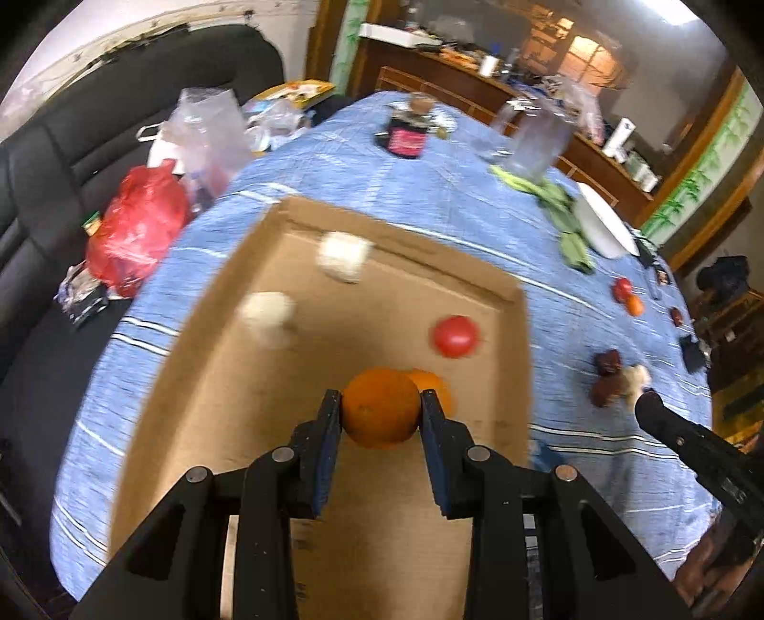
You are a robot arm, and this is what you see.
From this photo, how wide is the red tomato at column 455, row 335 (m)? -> Around 0.036 meters across.
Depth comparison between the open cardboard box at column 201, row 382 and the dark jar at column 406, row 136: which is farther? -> The dark jar, by depth.
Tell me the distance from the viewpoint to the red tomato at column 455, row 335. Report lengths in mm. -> Close to 188 millimeters.
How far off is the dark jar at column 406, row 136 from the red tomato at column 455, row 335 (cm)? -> I get 26.8 centimeters.
